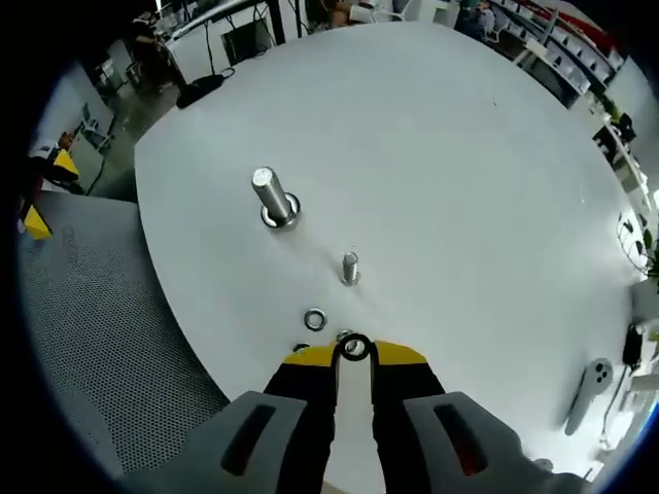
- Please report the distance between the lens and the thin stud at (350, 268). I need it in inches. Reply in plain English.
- The thin stud at (350, 268) sits about 5.3 in away.
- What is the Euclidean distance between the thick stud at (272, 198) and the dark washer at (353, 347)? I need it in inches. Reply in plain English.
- That's roughly 4.7 in.
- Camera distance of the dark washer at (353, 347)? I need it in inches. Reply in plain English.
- 5.0 in or so.
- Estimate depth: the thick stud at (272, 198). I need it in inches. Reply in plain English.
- Maybe 6.1 in.
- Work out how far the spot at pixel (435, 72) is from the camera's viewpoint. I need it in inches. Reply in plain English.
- Depth: 11.9 in.
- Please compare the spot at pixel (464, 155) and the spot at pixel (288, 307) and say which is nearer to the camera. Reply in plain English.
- The closer one is the spot at pixel (288, 307).
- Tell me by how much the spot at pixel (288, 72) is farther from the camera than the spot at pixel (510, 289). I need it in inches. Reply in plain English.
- Close to 4.3 in.
